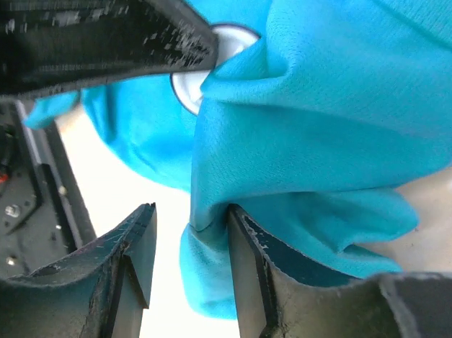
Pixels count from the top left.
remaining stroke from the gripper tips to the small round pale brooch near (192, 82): 0.029 m
